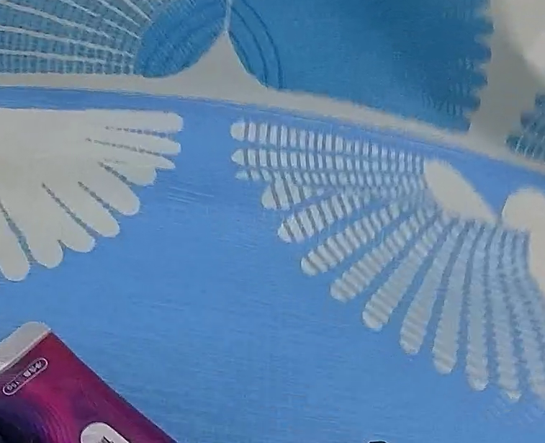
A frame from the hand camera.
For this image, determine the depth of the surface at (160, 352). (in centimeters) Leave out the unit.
17.4

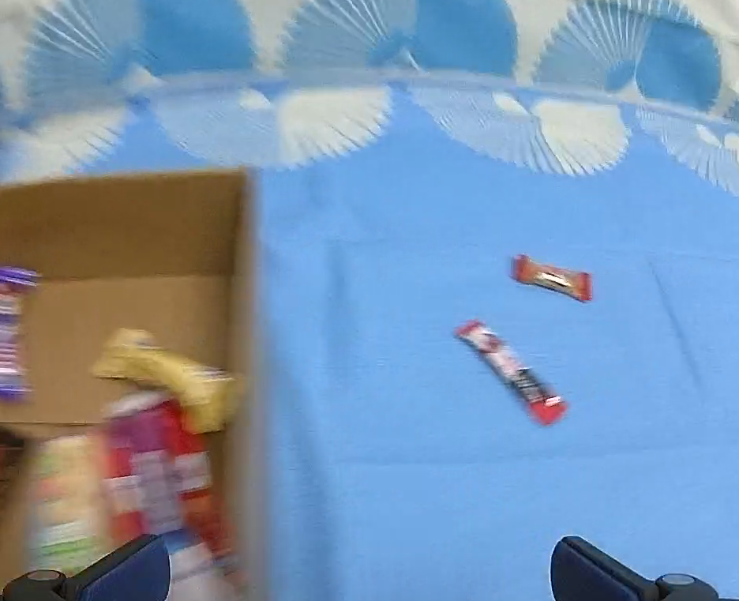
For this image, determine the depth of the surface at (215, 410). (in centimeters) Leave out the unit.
32.8

